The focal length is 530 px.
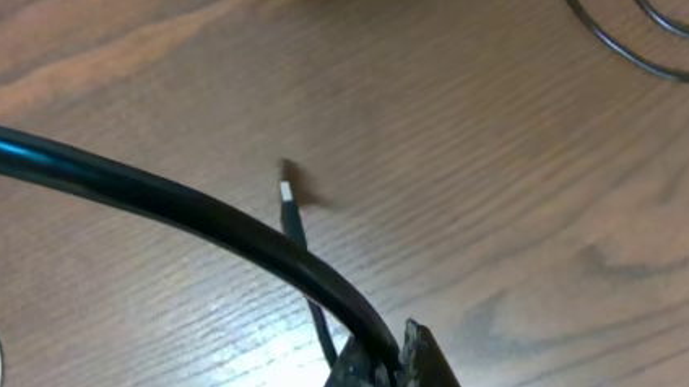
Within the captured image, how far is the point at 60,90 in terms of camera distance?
258 millimetres

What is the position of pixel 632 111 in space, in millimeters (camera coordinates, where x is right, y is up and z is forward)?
(154, 44, 271)

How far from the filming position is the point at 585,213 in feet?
0.905

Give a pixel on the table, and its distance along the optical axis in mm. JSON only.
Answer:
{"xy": [645, 282], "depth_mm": 282}

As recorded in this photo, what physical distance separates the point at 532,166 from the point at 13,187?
25.7 cm

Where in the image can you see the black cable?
(109, 176)

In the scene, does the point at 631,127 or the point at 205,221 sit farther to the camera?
the point at 631,127

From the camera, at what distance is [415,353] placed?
85 millimetres

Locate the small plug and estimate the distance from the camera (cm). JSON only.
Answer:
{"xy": [290, 194], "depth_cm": 26.7}

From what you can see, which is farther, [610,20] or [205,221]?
[610,20]

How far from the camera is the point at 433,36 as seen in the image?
0.862ft

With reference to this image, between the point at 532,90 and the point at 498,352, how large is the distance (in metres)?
0.141

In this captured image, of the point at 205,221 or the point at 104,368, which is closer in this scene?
the point at 205,221

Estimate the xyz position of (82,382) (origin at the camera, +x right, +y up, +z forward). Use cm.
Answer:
(-13.2, -9.6, 27.4)

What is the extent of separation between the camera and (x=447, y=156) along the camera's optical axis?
0.270 metres

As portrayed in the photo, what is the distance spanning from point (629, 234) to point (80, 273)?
0.942ft

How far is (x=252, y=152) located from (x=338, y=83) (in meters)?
0.054

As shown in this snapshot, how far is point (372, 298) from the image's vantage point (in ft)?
0.905

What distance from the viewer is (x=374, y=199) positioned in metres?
0.270

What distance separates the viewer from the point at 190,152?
26.4cm
